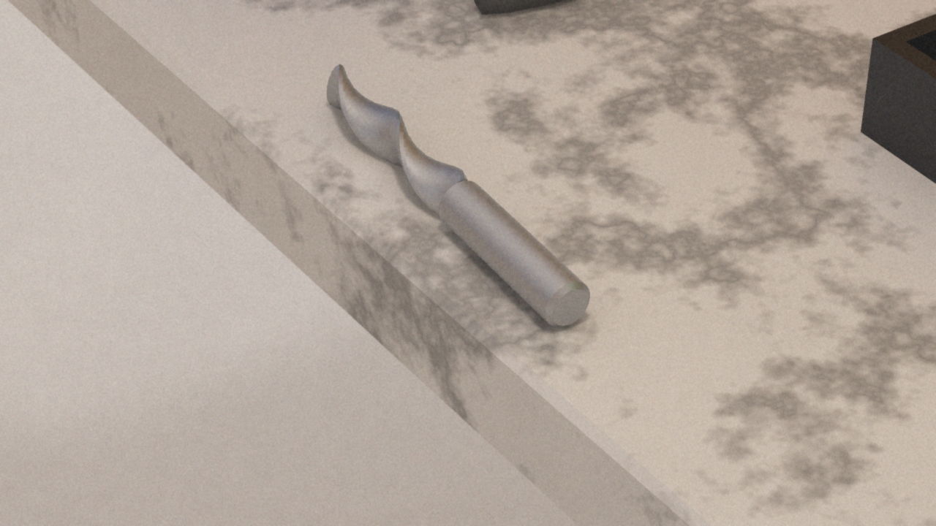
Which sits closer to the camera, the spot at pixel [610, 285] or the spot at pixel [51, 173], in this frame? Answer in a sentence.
Looking at the spot at pixel [610, 285] and the spot at pixel [51, 173], the camera sits closer to the spot at pixel [610, 285].
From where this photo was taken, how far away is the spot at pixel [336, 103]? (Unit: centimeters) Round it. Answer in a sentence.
The camera is separated from the spot at pixel [336, 103] by 55 cm.
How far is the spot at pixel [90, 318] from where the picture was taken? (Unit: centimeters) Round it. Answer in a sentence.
The estimated depth of the spot at pixel [90, 318] from the camera is 159 cm.
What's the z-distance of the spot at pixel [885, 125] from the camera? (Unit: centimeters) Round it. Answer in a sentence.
The z-distance from the camera to the spot at pixel [885, 125] is 54 cm.
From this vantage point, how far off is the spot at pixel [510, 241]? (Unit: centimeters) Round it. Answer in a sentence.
Measured from the camera, the spot at pixel [510, 241] is 50 cm away.
